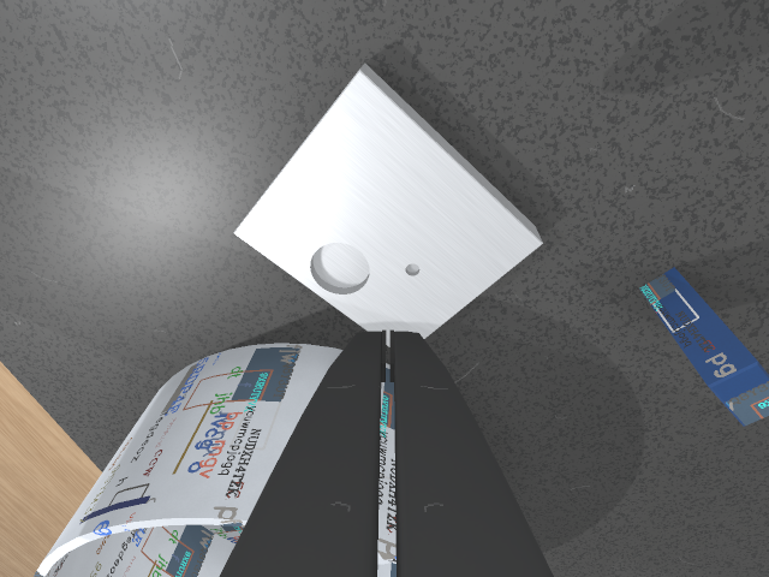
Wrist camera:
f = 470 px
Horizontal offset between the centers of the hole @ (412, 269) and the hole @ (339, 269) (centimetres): 3
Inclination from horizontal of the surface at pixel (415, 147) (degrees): 0
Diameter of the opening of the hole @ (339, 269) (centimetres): 3
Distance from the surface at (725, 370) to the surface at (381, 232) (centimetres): 14
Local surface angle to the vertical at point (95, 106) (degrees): 90
